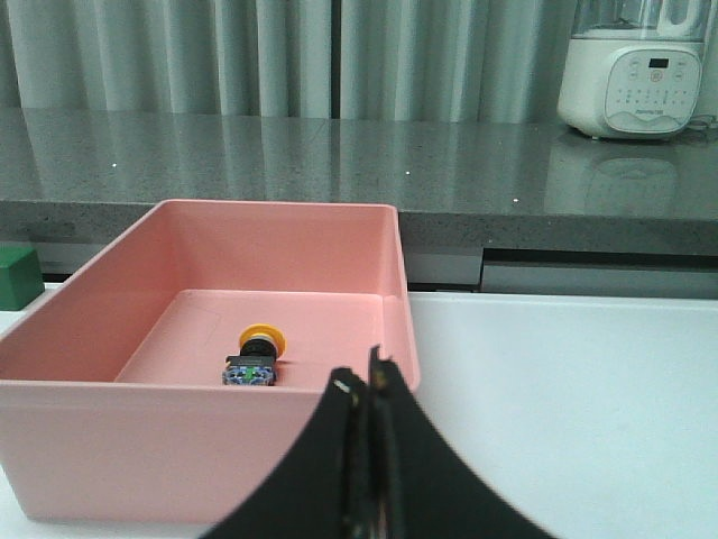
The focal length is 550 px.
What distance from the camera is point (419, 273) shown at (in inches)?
24.40

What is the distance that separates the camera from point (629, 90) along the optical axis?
2.941 ft

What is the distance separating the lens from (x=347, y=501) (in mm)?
69

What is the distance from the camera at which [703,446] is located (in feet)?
1.299

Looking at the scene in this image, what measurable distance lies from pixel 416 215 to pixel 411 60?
650 millimetres

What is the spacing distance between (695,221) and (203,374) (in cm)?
50.5

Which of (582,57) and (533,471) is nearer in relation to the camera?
(533,471)

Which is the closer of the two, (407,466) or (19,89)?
(407,466)

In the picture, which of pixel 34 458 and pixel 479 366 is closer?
pixel 34 458

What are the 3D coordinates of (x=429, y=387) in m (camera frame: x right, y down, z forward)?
(0.060, 0.108, 0.453)

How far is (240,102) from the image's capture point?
1194mm

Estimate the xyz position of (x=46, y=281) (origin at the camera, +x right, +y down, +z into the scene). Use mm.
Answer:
(-348, 28, 627)

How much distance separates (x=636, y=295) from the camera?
2.027ft

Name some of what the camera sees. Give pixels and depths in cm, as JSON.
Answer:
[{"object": "white appliance", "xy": [633, 67], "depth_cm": 88.3}]

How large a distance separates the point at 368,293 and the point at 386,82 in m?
0.703

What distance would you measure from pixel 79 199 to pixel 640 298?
615mm

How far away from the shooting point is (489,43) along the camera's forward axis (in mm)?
1154

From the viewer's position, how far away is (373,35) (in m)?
1.139
